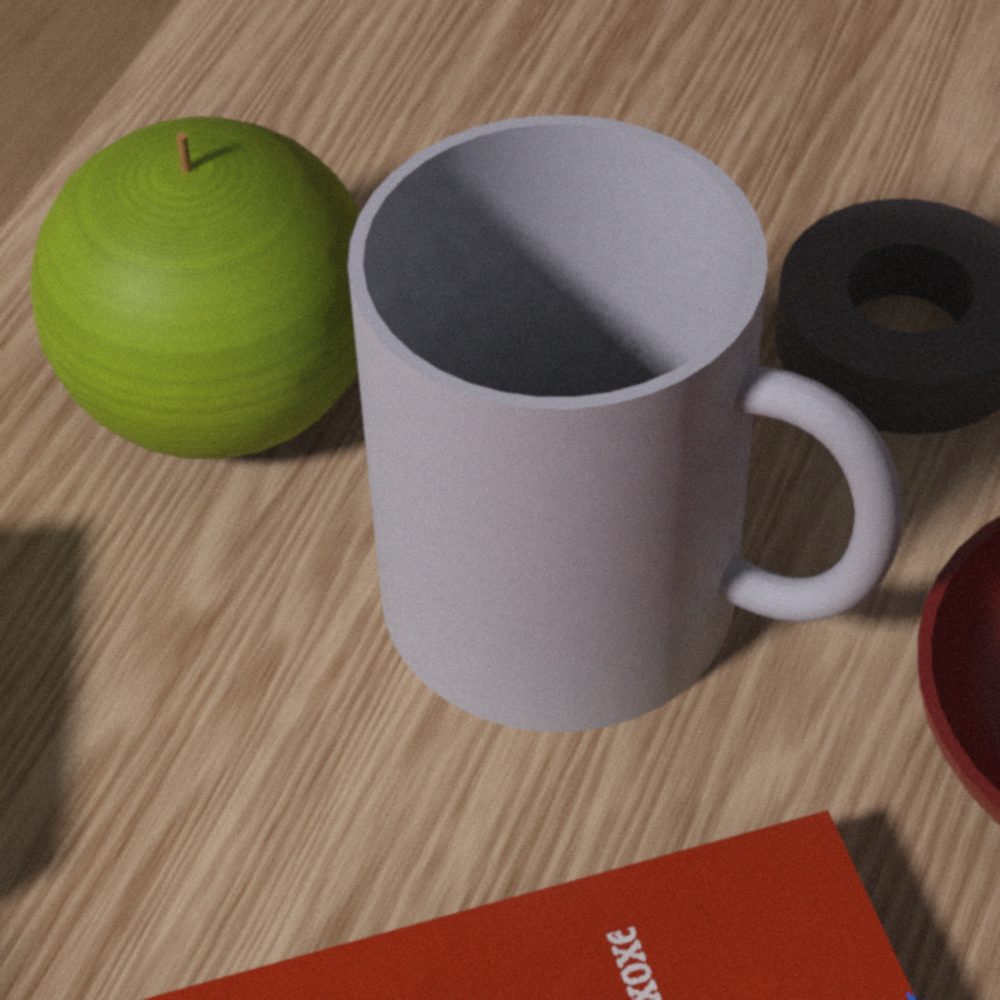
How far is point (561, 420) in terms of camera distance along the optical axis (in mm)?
442

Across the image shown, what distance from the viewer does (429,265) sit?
1.667ft

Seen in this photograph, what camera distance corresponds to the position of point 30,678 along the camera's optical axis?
1.761ft

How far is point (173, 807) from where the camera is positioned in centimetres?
51.3

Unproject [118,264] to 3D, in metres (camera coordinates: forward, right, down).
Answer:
(0.524, -0.087, -0.054)

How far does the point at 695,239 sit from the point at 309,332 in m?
0.095

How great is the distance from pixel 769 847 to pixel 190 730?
0.135 m

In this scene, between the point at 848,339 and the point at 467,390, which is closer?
the point at 467,390

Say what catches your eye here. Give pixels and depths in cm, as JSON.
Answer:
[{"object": "mug", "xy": [588, 496], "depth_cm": 46.0}]

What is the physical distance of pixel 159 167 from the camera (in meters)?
0.534

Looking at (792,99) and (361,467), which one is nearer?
(361,467)

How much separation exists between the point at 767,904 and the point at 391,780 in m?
0.092

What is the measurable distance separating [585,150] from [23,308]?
7.41 inches

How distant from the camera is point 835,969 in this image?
0.466 metres

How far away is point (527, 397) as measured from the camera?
0.442 m

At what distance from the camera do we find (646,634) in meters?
0.503

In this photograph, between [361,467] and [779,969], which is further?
[361,467]

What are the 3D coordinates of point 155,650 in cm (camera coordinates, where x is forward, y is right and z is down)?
(54.1, -8.1, 3.5)
